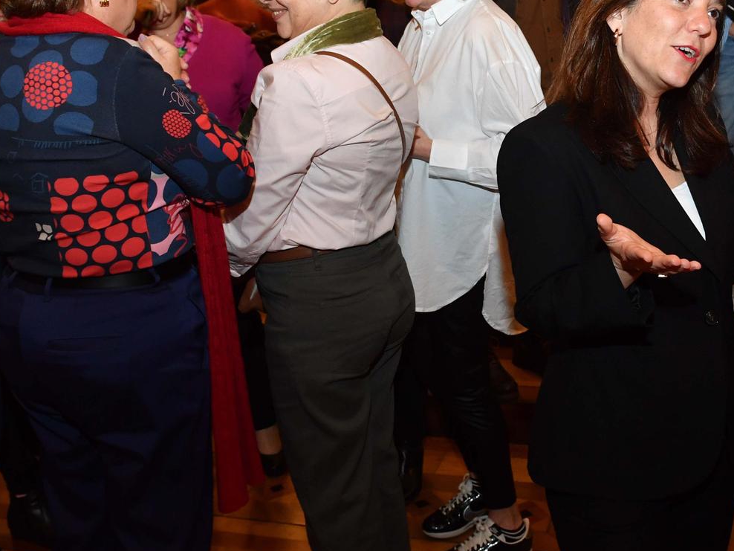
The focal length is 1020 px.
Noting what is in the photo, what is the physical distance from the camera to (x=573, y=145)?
161cm

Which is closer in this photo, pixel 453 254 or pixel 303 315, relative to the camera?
pixel 303 315

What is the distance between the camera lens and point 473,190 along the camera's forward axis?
2.66m

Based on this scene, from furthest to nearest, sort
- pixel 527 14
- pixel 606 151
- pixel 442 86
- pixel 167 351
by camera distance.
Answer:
1. pixel 527 14
2. pixel 442 86
3. pixel 167 351
4. pixel 606 151

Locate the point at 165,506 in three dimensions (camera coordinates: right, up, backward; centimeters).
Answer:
(-39, -45, -211)

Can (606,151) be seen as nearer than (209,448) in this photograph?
Yes

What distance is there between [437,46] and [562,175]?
3.63ft

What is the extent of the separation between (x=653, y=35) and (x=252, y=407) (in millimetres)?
2318

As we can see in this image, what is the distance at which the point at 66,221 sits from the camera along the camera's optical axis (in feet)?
6.15

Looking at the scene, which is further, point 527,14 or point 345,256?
point 527,14

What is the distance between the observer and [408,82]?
7.28 feet

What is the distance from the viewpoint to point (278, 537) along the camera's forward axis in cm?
323

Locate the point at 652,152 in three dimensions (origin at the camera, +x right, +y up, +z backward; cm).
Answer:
(50, 21, -172)

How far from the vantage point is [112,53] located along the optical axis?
1838 mm

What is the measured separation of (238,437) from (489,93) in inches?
40.4

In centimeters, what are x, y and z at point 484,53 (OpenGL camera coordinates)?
(29, 56, -251)

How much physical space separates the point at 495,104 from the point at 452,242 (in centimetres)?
38

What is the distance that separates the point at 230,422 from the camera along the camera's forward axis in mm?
2360

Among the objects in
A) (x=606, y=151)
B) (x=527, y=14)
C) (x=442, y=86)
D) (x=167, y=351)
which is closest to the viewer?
(x=606, y=151)

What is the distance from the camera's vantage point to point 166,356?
6.62 feet

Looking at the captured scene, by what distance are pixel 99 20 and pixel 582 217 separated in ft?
3.19

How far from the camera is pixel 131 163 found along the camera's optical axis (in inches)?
74.1

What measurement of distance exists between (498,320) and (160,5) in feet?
4.41
